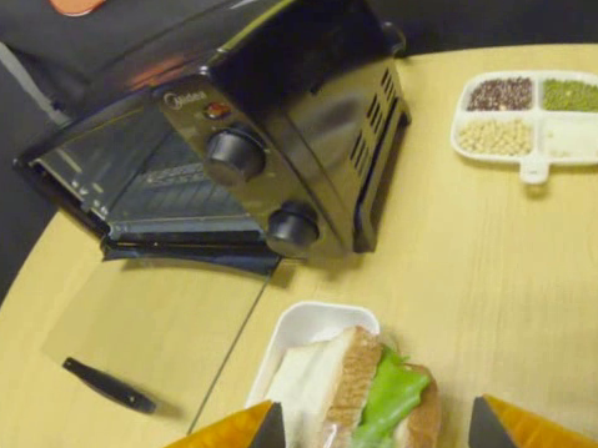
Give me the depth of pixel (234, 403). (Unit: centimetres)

26.6 cm

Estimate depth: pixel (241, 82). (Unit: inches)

7.7 in

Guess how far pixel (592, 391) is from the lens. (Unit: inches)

6.0 in

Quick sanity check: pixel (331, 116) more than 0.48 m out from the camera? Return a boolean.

False

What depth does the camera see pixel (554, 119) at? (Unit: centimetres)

27.8 cm

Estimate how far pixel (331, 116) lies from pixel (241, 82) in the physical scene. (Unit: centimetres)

8.4 cm

